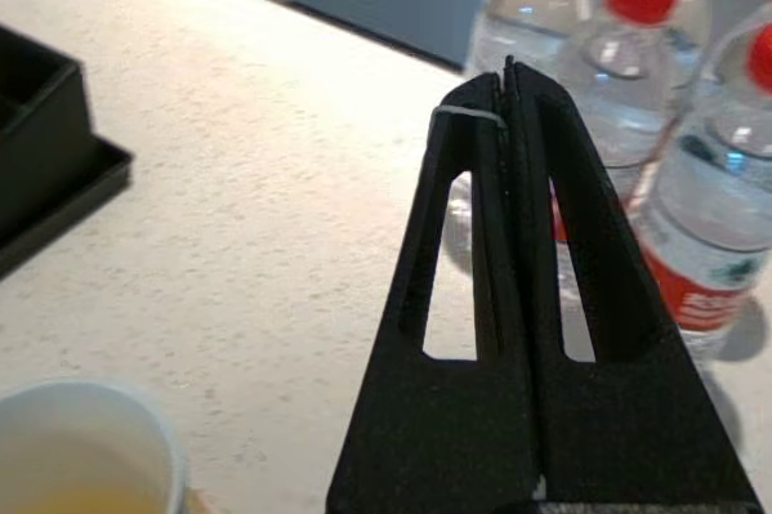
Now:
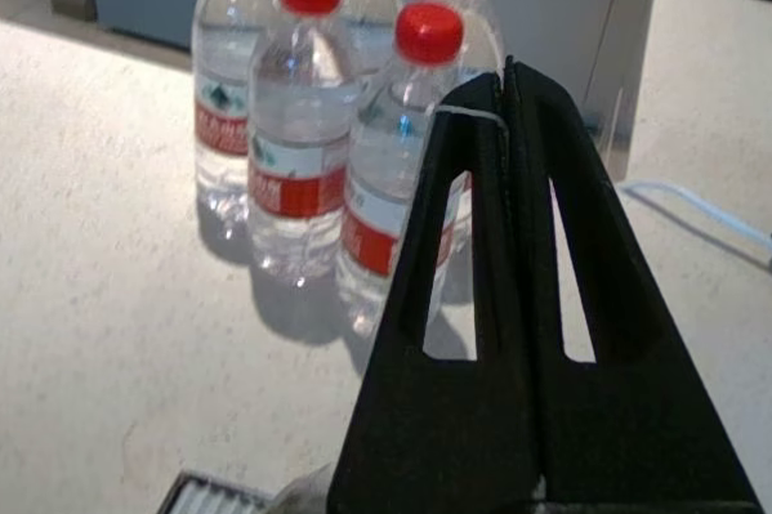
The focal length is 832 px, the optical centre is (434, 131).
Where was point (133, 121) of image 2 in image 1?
[370, 108]
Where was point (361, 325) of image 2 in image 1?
hidden
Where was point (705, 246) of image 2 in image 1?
out of view
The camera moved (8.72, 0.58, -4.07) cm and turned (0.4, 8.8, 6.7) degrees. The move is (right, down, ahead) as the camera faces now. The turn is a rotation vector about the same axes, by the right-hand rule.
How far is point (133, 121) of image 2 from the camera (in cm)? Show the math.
Match in image 1: (370, 108)
Lens distortion: small
Corrected for the turn = (370, 108) rotated by (-0.4, -8.8, -6.7) degrees = (237, 129)
Parallax in x = 237 - 133 = 104 px
Pixels from centre = 237 - 434 = -197 px
Depth = (focal length * move right - pixels from centre * move ahead) / parallax = (832 * 8.72 - (-197) * (-4.07)) / 104 = (7255.04 - 801.79) / 104 = 6453.25 / 104 = 62.1 cm
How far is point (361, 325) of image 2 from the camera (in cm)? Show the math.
Match in image 1: hidden, so can't triangulate
Estimated depth ≈ 48.4 cm
